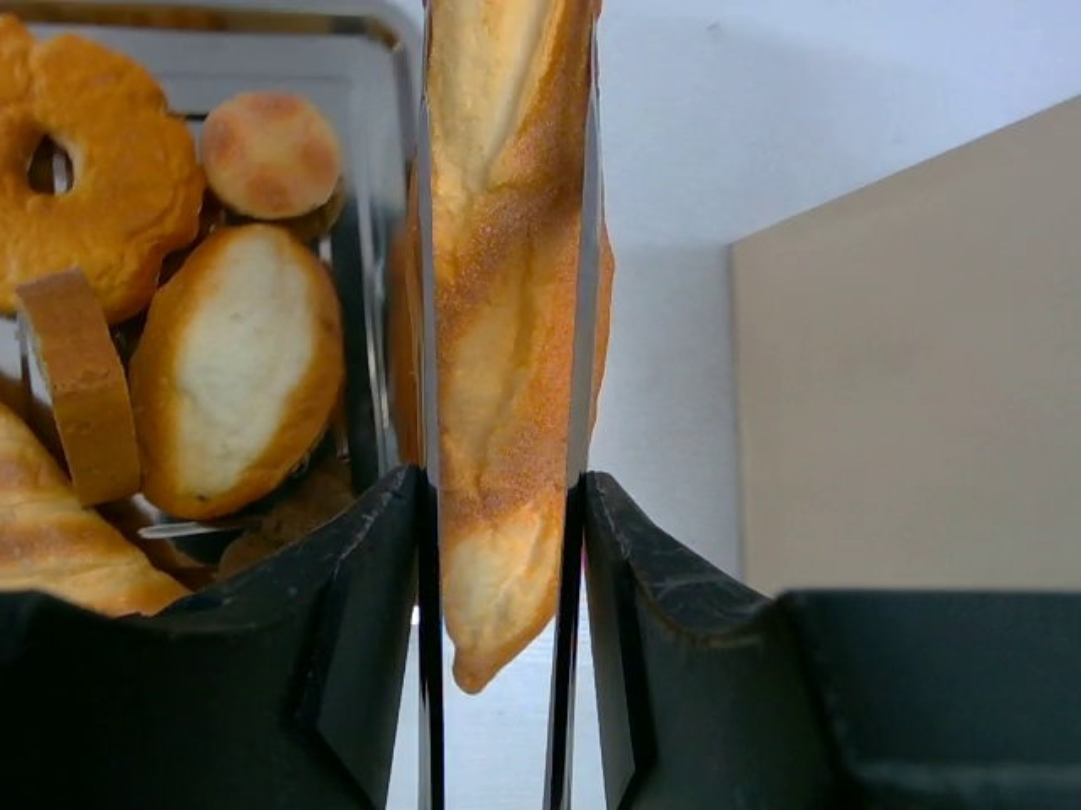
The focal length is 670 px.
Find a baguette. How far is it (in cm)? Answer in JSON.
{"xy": [509, 63], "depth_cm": 17.3}
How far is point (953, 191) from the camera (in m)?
0.267
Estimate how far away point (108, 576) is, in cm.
30.2
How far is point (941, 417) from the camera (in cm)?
27.6
